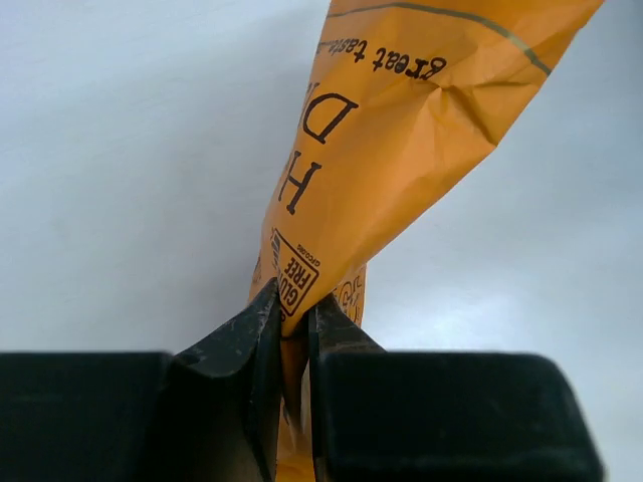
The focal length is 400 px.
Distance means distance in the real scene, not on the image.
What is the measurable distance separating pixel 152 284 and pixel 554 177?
0.34 meters

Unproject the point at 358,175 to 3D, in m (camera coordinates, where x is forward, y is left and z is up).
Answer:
(0.116, -0.013, 0.020)

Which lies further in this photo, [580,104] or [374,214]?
[580,104]

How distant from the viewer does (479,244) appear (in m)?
0.32

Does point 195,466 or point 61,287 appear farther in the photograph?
point 61,287

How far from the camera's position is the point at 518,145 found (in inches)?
12.74

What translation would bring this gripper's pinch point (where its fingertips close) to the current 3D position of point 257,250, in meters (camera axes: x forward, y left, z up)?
(0.167, 0.040, 0.012)

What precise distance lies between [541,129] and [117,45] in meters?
0.35

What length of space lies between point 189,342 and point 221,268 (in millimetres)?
65

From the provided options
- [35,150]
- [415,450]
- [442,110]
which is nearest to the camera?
[415,450]

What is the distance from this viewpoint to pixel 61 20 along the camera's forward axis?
310 millimetres

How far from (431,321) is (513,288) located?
74 millimetres

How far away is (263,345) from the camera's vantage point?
0.280 feet

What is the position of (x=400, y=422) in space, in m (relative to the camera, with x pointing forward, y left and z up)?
(0.031, -0.007, -0.014)

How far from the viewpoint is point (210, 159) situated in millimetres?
315

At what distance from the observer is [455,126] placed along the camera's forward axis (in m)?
0.11

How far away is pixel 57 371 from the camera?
0.03m

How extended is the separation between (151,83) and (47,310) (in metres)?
0.20

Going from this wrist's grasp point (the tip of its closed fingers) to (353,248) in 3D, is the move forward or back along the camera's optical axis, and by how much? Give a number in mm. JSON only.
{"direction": "back", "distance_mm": 37}

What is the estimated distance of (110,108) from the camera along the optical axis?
31.1cm

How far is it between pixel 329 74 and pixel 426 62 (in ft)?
0.12

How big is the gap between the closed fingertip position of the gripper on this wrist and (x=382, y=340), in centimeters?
19.2

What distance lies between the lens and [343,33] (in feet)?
0.46

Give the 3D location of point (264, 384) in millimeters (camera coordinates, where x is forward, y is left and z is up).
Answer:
(73, 9, -26)

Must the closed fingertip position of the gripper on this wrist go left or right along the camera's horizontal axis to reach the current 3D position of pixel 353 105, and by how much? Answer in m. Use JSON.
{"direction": "right", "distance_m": 0.018}

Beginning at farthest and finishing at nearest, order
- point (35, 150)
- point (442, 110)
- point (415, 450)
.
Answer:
point (35, 150) → point (442, 110) → point (415, 450)

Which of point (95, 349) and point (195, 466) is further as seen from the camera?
point (95, 349)
